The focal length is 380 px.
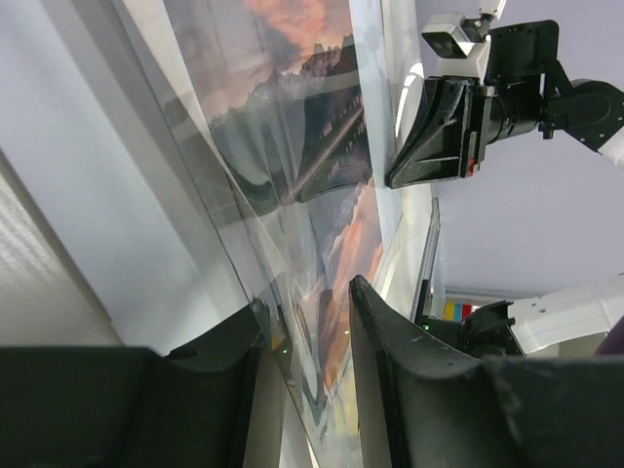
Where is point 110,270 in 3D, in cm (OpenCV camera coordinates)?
(-6.4, 1.1, 11.7)

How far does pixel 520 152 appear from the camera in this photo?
0.689m

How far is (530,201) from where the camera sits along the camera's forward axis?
28.99 inches

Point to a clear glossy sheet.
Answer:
(244, 195)

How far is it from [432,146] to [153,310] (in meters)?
0.348

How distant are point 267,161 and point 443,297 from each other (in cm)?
77.9

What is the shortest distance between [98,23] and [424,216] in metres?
0.612

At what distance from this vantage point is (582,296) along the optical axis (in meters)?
0.500

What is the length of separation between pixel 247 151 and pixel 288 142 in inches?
1.64

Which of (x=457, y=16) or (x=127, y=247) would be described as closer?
(x=127, y=247)

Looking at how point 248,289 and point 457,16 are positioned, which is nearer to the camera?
point 248,289

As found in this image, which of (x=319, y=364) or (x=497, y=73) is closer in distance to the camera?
(x=319, y=364)

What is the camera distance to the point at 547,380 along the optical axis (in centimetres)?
3.2

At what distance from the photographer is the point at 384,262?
421 mm

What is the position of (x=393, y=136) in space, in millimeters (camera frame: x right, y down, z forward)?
(89, -113, 442)

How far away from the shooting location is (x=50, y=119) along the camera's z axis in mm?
99

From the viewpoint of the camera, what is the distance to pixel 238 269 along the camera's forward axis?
17.6 centimetres

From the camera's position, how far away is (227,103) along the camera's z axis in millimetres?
166
